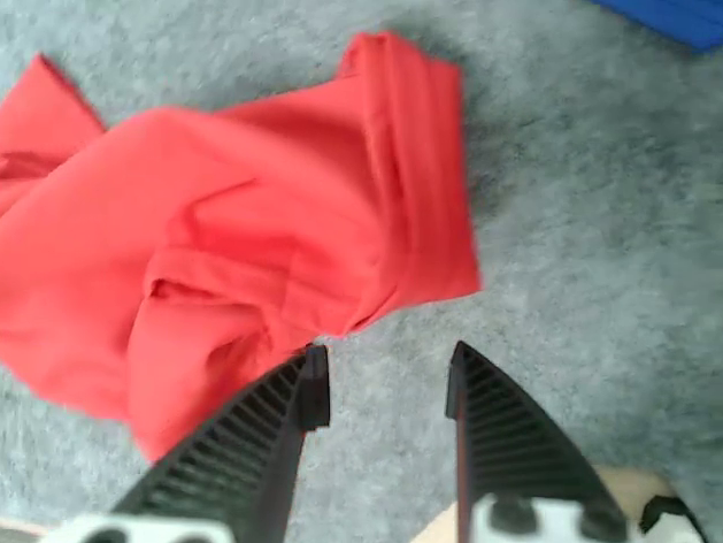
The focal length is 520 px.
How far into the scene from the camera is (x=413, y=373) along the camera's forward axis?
248 mm

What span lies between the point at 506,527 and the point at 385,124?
0.449 feet

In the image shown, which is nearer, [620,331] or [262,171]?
[262,171]

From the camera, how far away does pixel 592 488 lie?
0.272 feet

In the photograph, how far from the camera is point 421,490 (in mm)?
256

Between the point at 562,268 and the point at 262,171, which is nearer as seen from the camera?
the point at 262,171

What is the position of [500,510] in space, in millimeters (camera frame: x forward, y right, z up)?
(75, 20, -34)

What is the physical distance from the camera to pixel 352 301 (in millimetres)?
211

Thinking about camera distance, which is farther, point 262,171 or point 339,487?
point 339,487

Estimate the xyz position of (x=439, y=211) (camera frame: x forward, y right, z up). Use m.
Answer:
(0.170, 0.026, 0.020)

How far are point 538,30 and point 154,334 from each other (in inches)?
7.93

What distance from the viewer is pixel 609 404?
9.24 inches

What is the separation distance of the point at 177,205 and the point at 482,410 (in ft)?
0.554

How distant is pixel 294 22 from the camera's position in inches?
9.22

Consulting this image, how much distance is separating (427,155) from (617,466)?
171 millimetres

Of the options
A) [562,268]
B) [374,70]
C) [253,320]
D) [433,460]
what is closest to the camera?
[374,70]

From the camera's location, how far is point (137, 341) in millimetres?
209

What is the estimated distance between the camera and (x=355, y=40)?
0.645ft

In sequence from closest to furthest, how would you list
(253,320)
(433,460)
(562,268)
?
(253,320) → (562,268) → (433,460)

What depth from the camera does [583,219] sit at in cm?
22.6

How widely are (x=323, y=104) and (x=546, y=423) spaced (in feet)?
0.510

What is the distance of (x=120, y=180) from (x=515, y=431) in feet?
0.612

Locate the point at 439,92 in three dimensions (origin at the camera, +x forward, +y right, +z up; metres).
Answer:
(0.190, 0.029, 0.065)
